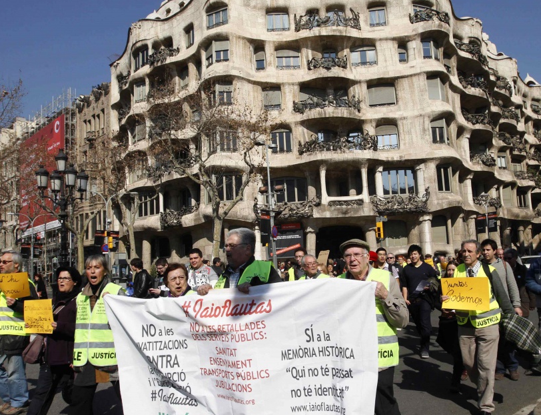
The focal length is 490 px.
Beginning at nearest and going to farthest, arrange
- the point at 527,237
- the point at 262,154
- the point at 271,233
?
1. the point at 271,233
2. the point at 262,154
3. the point at 527,237

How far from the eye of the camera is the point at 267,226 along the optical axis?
21.2 metres

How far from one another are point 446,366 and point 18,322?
631cm

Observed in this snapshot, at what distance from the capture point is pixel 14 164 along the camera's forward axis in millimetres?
32909

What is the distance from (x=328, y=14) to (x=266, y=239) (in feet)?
67.6

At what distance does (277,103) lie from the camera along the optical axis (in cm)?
3397

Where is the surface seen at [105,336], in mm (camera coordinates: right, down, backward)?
(-1609, 1260, -4808)

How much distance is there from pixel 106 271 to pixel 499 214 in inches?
1646

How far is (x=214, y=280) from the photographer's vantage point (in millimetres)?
9822

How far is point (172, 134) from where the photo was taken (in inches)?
1157

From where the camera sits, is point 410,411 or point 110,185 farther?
point 110,185

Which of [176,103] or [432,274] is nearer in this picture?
[432,274]

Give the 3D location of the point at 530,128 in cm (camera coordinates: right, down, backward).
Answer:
(3003, -910, -5632)

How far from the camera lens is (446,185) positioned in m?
33.8

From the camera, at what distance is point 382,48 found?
34.6 metres

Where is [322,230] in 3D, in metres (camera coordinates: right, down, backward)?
(3.72, 1.66, -35.27)

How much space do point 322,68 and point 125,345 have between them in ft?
102

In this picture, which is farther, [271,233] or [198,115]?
[198,115]

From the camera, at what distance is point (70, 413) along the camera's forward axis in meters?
4.46

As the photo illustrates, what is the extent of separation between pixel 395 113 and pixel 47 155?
2613 centimetres

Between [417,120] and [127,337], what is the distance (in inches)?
1252

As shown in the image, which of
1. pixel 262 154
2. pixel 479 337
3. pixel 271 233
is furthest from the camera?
pixel 262 154

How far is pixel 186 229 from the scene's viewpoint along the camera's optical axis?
35.9 metres
